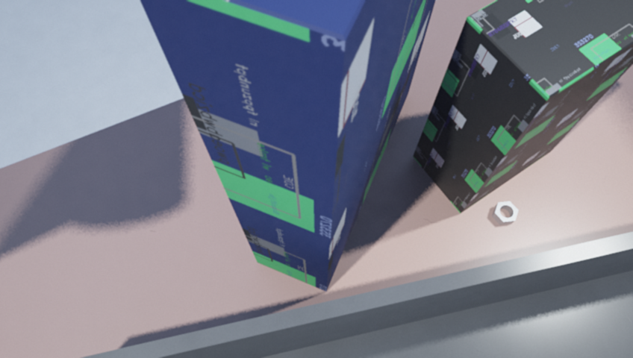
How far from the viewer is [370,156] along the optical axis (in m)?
0.301

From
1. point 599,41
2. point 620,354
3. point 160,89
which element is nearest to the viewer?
point 599,41

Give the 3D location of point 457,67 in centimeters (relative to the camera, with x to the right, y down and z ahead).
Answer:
(8.3, -6.6, 29.8)

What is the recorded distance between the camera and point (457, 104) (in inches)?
12.60

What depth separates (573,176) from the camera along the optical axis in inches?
16.28

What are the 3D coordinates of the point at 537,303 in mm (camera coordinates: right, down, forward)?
(161, 92, 370)

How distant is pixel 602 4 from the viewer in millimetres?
269

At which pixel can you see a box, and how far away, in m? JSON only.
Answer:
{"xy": [519, 89], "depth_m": 0.261}

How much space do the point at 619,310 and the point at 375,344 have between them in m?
0.181

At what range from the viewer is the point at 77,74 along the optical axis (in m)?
1.557

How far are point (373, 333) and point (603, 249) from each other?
0.536 feet

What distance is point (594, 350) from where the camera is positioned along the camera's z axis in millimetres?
356

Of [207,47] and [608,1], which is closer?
[207,47]

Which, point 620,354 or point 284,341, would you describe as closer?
point 284,341

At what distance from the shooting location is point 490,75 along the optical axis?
0.276m

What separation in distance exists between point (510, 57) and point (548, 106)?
3.3cm

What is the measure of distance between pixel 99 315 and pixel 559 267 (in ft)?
1.018

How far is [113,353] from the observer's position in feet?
0.806
